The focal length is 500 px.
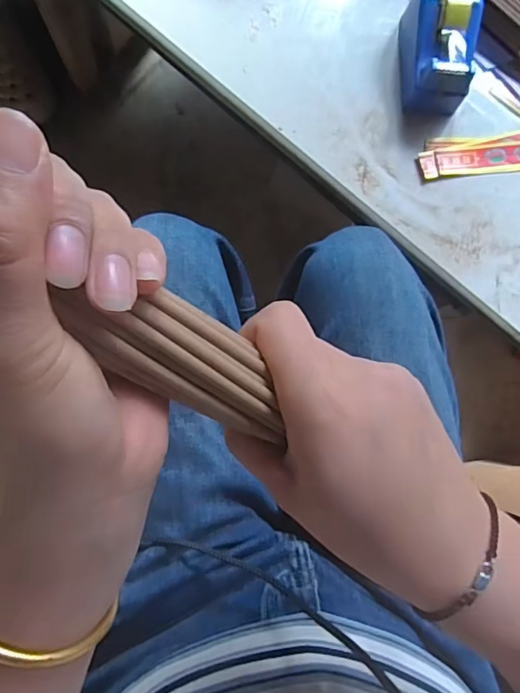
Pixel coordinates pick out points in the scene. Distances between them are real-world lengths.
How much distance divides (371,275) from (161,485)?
232 mm

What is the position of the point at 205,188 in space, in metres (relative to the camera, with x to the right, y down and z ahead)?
(-0.095, -0.273, 0.866)

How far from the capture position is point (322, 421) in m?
0.171

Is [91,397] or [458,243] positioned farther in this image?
[458,243]

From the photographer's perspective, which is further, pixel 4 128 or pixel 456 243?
pixel 456 243

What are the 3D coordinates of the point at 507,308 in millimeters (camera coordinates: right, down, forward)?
(214, -33, 435)

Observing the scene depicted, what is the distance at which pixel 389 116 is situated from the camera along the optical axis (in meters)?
0.449

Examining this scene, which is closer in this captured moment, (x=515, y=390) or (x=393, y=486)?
(x=393, y=486)

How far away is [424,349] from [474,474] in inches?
15.38

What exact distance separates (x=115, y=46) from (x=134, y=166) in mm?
200

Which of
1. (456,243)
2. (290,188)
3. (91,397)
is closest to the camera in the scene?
(91,397)

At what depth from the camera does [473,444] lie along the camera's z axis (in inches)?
33.60

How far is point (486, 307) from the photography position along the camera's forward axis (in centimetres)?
43.7

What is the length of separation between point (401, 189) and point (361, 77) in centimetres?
10.8

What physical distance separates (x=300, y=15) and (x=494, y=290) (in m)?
0.304

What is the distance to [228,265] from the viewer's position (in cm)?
45.0

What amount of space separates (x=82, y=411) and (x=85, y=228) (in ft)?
0.162

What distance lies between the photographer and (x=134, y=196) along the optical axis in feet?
2.826

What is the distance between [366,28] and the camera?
1.490 ft

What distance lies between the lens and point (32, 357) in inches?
4.94

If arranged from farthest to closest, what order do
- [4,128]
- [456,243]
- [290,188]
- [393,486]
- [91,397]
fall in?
1. [290,188]
2. [456,243]
3. [393,486]
4. [91,397]
5. [4,128]

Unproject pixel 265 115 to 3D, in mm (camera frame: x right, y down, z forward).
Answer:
(5, -205, 442)

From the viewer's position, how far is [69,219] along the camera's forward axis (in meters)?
0.129
